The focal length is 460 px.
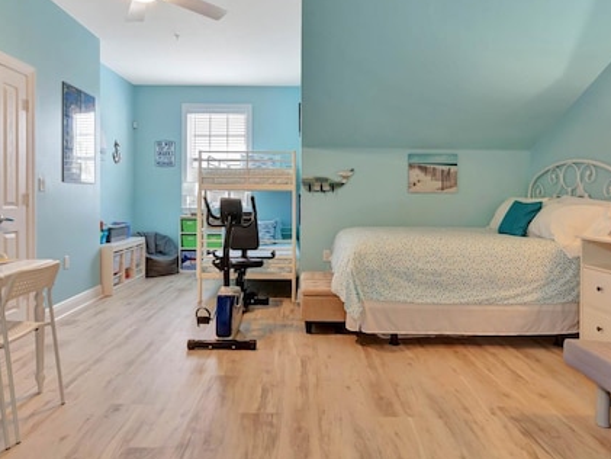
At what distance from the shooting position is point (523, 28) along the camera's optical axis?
330 cm

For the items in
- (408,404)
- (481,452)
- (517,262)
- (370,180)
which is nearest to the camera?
(481,452)

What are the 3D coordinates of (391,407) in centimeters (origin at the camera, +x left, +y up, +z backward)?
(-42, -87, -227)

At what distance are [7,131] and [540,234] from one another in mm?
4023

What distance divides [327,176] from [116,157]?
2958mm

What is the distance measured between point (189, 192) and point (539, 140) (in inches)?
174

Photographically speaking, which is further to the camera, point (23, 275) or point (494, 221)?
point (494, 221)

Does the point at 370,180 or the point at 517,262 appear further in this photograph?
the point at 370,180

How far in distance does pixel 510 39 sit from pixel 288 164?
11.6 feet

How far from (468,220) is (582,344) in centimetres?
269

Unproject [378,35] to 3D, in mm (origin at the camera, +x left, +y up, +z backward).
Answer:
(-544, 1461, -3414)

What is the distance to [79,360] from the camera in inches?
112

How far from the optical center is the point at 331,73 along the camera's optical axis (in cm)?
376

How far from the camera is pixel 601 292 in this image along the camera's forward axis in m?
2.75

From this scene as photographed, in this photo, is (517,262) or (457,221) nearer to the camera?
(517,262)

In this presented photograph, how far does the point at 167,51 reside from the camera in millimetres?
4887

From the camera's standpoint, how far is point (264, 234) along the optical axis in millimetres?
6145

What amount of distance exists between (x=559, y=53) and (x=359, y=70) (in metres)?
1.51

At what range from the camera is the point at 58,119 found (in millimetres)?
3886

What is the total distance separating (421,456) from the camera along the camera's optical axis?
1.84 m

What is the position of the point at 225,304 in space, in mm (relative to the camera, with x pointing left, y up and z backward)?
(549, -510, -3124)

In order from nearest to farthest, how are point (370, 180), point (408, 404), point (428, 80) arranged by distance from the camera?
point (408, 404) → point (428, 80) → point (370, 180)

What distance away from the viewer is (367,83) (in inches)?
152
